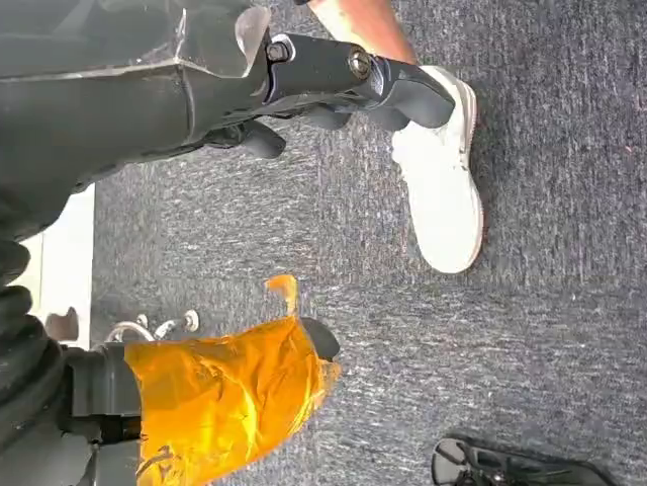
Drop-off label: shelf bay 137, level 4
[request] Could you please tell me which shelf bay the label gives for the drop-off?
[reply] Shelf bay 137.
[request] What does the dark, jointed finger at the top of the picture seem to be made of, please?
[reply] It seems to be made of dark plastic or metal, with metal fasteners at its joints.
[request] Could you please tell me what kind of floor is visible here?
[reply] The floor is covered in mottled grey carpet.
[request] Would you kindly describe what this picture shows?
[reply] A dark robotic hand, with one digit wrapped in shiny orange tape, is held above a grey carpet where a person's foot in a white shoe can be seen.
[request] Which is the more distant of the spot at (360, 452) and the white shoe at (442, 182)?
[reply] the spot at (360, 452)
